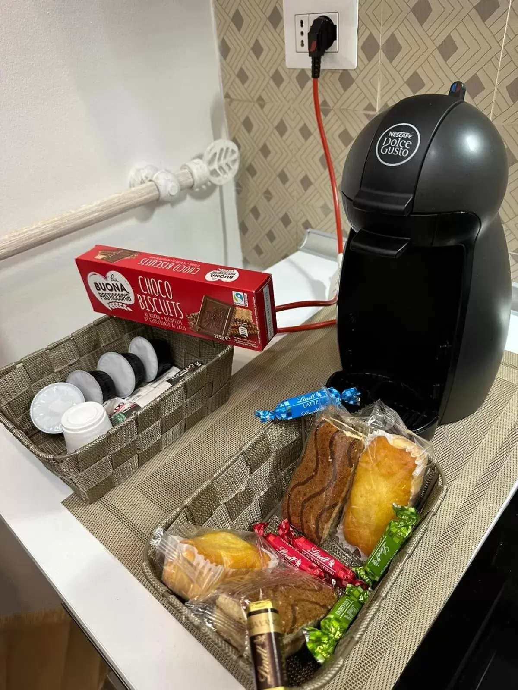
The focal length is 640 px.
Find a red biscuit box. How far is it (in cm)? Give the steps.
Location: (181, 295)
Edge pixels: (79, 271), (274, 317)
Size in the image = √((274 - 79)² + (317 - 271)²) = 200 px
Physical size ≈ 16.8 cm
Distance from the camera = focal length · physical size / size in the image = 640 · 16.8 / 200 = 53.8 cm
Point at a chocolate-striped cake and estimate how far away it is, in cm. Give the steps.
Location: (322, 479)
Edge pixels: (305, 534), (338, 422)
Size in the image = √((338 - 305)² + (534 - 422)²) = 117 px
Physical size ≈ 8.4 cm
Distance from the camera = focal length · physical size / size in the image = 640 · 8.4 / 117 = 45.9 cm
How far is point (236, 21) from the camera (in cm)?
74.7
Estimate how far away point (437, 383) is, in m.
0.506
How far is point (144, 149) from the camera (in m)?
0.780
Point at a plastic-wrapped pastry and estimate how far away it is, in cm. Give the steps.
Location: (273, 587)
Edge pixels: (193, 612), (336, 597)
Size in the image = √((336 - 193)² + (612 - 597)²) = 144 px
Physical size ≈ 8.7 cm
Distance from the camera = focal length · physical size / size in the image = 640 · 8.7 / 144 = 38.7 cm
